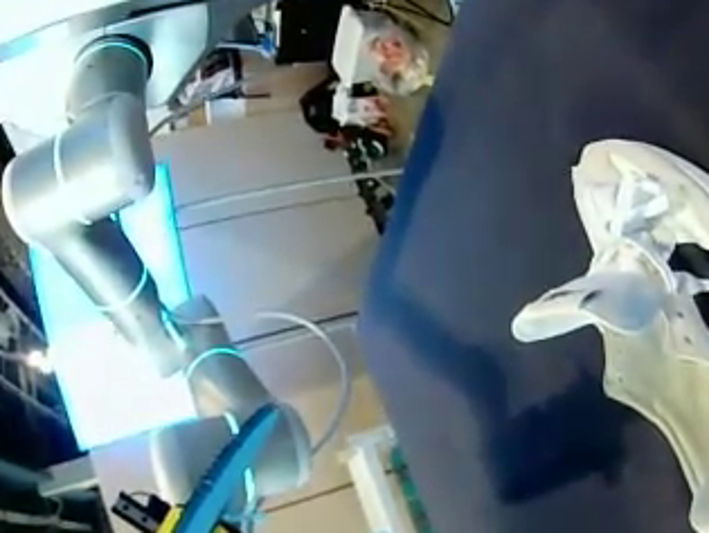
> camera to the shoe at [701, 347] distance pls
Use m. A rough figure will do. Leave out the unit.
0.2
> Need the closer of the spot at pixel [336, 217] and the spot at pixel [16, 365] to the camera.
spot at pixel [336, 217]
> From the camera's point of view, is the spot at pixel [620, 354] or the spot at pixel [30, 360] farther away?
spot at pixel [30, 360]
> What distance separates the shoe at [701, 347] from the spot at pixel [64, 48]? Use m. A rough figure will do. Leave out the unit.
0.8
